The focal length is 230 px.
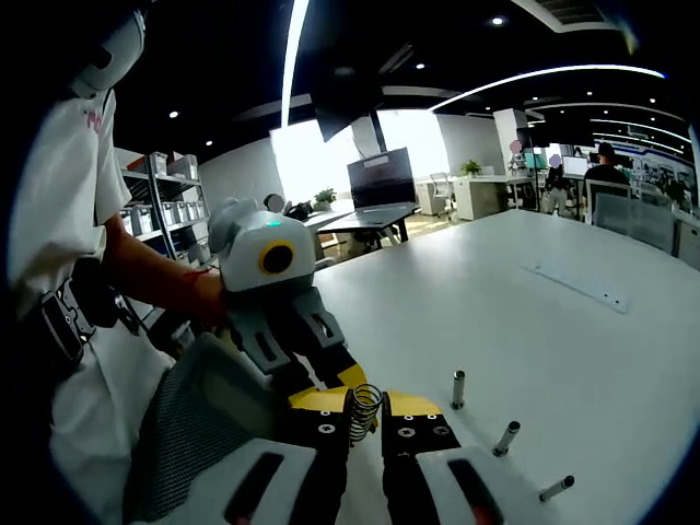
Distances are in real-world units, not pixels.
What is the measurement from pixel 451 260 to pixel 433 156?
4.56m

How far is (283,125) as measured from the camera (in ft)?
10.39

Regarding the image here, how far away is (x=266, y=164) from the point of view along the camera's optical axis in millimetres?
3439

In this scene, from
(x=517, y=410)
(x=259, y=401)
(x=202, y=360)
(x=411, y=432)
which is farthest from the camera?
(x=259, y=401)

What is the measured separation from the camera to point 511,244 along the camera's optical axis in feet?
1.97

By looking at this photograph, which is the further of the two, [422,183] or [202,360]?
[422,183]

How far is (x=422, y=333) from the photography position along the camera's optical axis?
1.212ft

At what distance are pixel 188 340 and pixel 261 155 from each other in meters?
3.31

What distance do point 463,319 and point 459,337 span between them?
0.05 metres

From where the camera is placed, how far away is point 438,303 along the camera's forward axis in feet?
1.43

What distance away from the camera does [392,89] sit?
316.7cm

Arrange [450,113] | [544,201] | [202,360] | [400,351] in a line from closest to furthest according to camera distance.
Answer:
[202,360]
[400,351]
[544,201]
[450,113]

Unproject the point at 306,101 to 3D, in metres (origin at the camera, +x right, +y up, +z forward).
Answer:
(-0.901, 2.960, 2.947)

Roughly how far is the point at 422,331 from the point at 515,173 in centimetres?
435.6

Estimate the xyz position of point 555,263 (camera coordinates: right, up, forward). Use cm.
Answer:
(49.3, 4.1, 43.8)

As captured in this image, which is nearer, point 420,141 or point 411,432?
point 411,432

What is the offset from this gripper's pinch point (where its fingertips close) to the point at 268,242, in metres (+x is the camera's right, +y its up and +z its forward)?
(-0.064, 0.086, 0.016)

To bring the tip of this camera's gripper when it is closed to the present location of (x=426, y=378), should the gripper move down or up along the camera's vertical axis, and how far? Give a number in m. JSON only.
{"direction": "down", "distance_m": 0.071}

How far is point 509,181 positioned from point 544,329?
3.62 m

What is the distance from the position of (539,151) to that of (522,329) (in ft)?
13.60

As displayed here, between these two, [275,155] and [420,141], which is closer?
[275,155]

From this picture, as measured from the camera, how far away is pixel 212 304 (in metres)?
0.20

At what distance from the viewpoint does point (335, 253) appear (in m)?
3.45

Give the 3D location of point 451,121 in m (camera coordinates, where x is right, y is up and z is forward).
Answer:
(2.008, 3.507, 4.024)

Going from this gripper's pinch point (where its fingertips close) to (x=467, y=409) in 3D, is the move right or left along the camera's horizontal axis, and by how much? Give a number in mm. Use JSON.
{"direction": "right", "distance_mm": 120}

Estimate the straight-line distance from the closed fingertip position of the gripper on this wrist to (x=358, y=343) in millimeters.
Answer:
262

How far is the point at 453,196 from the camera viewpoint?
3.95m
